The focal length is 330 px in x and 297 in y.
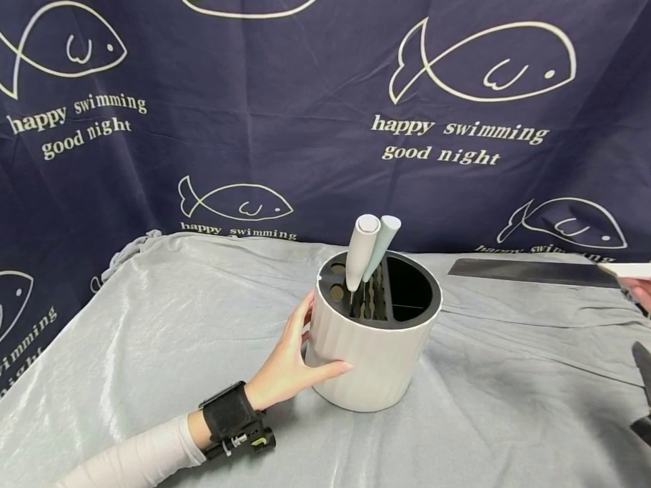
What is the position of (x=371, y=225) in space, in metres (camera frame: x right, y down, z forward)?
(0.040, -0.018, 0.298)

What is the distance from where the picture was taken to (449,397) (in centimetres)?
49.7

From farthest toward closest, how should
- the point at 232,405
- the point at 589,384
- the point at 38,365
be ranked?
the point at 589,384 → the point at 38,365 → the point at 232,405

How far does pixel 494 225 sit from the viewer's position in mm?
660

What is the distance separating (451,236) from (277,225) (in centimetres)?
35.7

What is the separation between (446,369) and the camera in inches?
21.03

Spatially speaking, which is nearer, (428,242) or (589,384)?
(589,384)

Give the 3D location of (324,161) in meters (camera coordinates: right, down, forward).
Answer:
(-0.002, -0.156, 0.570)

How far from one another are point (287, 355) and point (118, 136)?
1.773ft

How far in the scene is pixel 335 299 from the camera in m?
0.375

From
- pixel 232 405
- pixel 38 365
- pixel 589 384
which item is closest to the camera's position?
pixel 232 405

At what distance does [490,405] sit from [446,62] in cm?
53.8

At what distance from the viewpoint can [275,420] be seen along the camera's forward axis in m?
0.446

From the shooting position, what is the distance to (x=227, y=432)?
13.75 inches

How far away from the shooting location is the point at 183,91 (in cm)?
51.6

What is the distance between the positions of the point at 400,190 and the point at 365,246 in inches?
12.24

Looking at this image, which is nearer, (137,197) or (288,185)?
(288,185)

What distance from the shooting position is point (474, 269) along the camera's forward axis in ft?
1.402

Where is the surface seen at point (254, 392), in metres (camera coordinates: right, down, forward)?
(-0.080, 0.185, 0.368)

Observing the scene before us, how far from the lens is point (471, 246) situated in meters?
0.719

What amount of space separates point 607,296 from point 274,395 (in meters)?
0.667

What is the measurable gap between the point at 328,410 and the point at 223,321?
238 mm

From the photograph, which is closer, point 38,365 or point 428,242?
point 38,365
